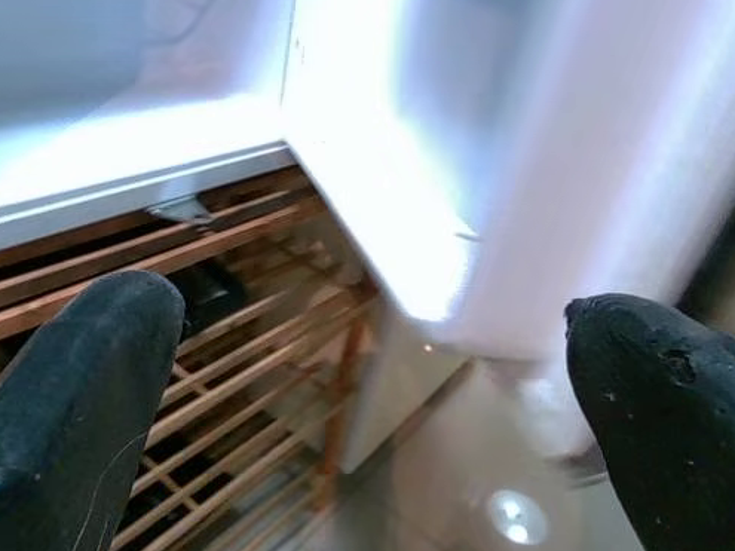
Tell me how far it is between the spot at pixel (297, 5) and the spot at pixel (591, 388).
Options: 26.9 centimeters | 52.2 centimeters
52.2 centimeters
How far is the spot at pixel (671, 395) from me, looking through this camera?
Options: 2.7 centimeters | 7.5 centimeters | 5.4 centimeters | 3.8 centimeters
7.5 centimeters
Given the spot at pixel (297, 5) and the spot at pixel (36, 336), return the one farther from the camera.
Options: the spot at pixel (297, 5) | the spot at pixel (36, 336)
the spot at pixel (297, 5)
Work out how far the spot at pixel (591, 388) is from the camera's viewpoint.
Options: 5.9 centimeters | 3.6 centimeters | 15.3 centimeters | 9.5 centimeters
9.5 centimeters
